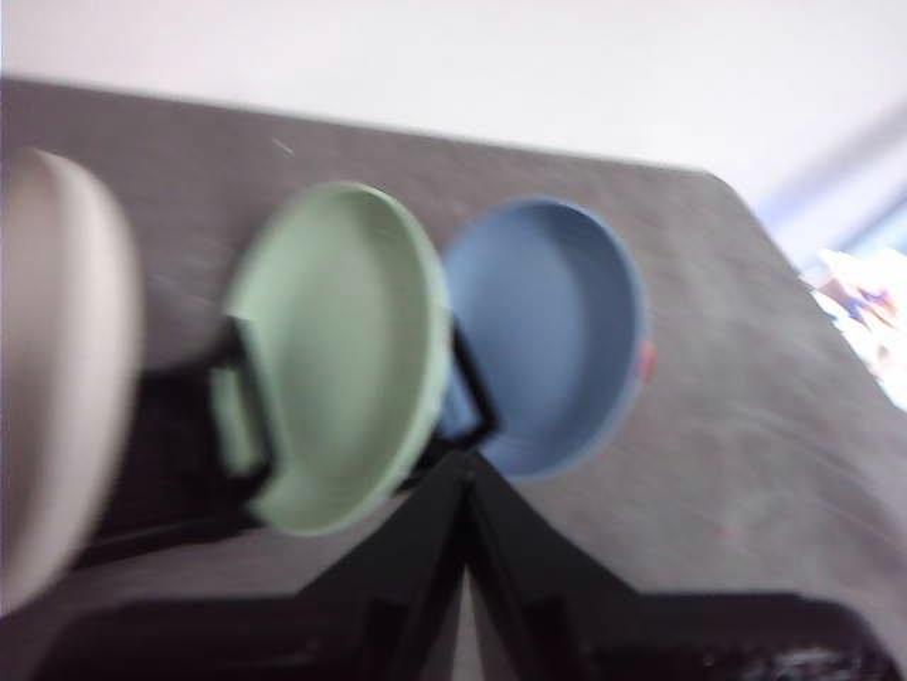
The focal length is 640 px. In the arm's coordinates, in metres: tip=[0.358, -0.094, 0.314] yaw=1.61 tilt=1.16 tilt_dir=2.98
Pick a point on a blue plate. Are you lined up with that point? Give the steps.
Blue plate: pixel (546, 290)
Going straight down, the gripper lands: below the image
Error right in the image ≈ 0.144 m
Error up in the image ≈ 0.298 m
Image right, in the arm's axes = (cos(yaw), sin(yaw)) = (cos(1.61), sin(1.61)) = (-0.039, 0.999)
Image up, in the arm's axes = (-sin(yaw), cos(yaw)) = (-0.999, -0.039)
Move = error right × image right + error up × image up = 0.144 × (-0.039, 0.999) + 0.298 × (-0.999, -0.039) = (-0.303, 0.132) m
Target = tip + move = (0.358, -0.094) + (-0.303, 0.132) = (0.055, 0.038) m
Length of the move = √((-0.303)² + 0.132²) = 0.331 m
Lined up (within 0.02 m)? 0.331 ≥ 0.02, so no
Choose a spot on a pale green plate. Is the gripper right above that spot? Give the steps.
Pale green plate: pixel (337, 294)
Going straight down, the gripper lands: below the image
Error right in the image ≈ -0.006 m
Error up in the image ≈ 0.240 m
Image right, in the arm's axes = (cos(yaw), sin(yaw)) = (cos(1.61), sin(1.61)) = (-0.039, 0.999)
Image up, in the arm's axes = (-sin(yaw), cos(yaw)) = (-0.999, -0.039)
Move = error right × image right + error up × image up = -0.006 × (-0.039, 0.999) + 0.240 × (-0.999, -0.039) = (-0.240, -0.015) m
Target = tip + move = (0.358, -0.094) + (-0.240, -0.015) = (0.118, -0.109) m
Length of the move = √((-0.240)² + (-0.015)²) = 0.240 m
Lined up (within 0.02 m)? 0.240 ≥ 0.02, so no
